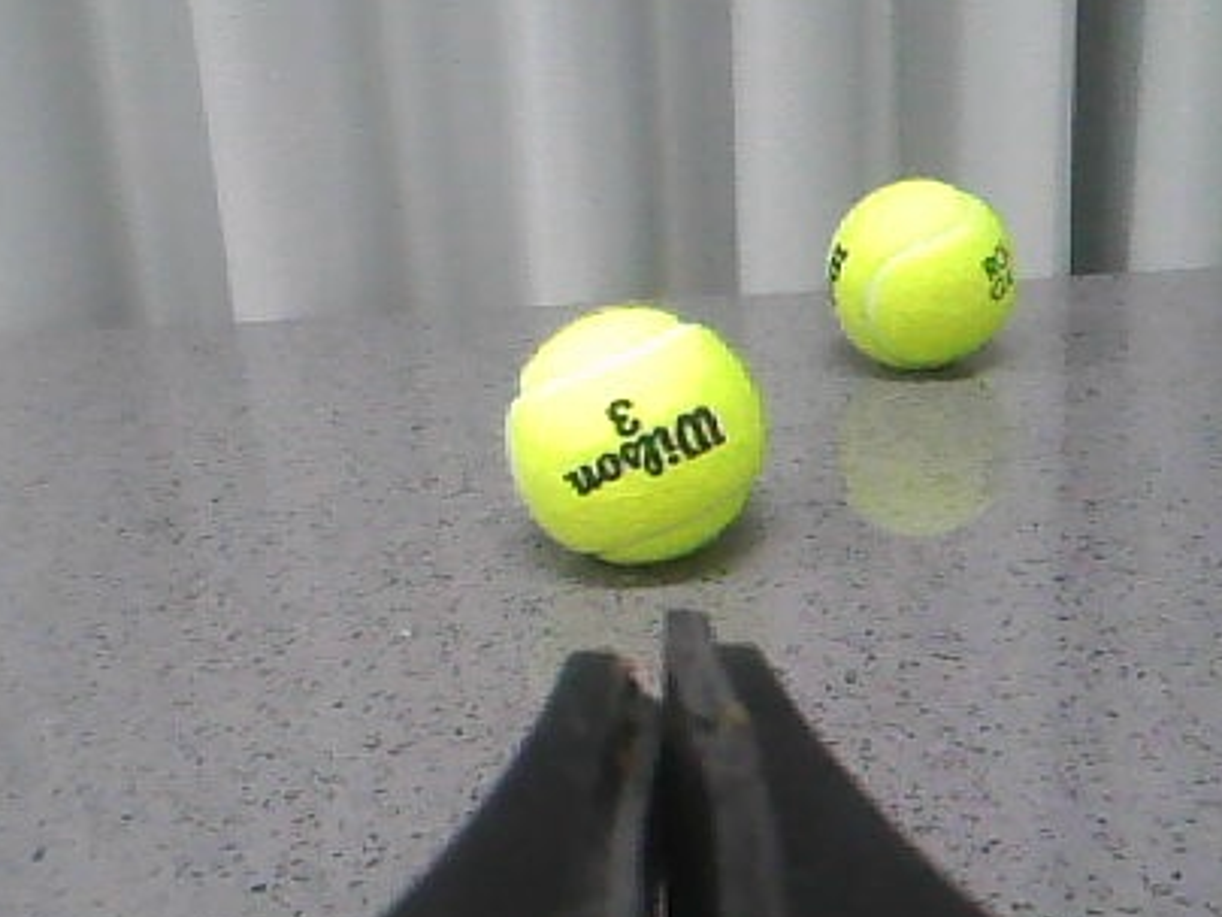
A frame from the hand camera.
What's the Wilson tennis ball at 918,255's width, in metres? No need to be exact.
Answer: 0.06 m.
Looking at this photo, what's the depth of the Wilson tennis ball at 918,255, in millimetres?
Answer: 510 mm.
